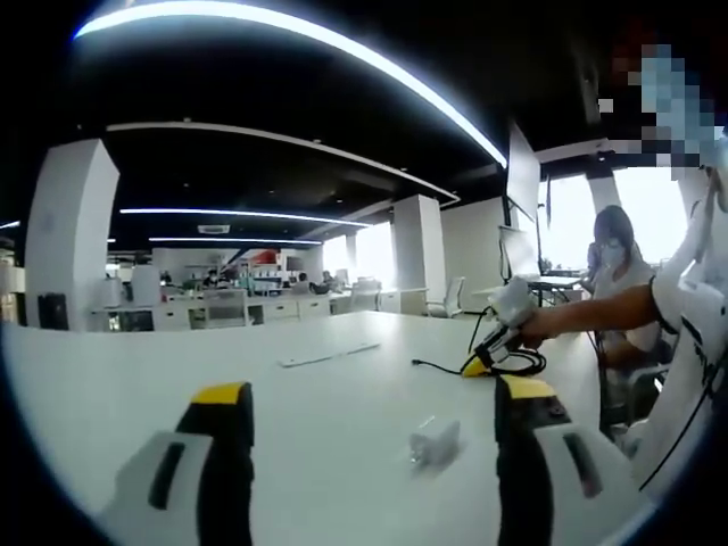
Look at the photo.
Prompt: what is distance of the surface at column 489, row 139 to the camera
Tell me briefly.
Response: 236.8 cm.

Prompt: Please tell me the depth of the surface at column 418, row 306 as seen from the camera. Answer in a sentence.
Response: The depth is 391.6 cm.

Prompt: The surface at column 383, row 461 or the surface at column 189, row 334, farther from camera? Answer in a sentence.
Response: The surface at column 189, row 334 sits farther back.

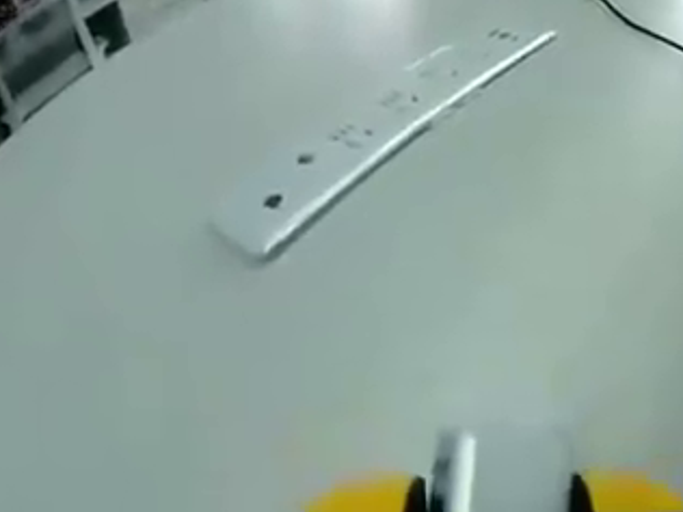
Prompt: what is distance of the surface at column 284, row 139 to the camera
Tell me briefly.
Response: 28.2 cm.

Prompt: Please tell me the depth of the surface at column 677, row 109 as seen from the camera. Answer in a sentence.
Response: The depth is 22.2 cm.

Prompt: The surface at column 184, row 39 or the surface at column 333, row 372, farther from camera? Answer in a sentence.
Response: The surface at column 184, row 39 sits farther back.

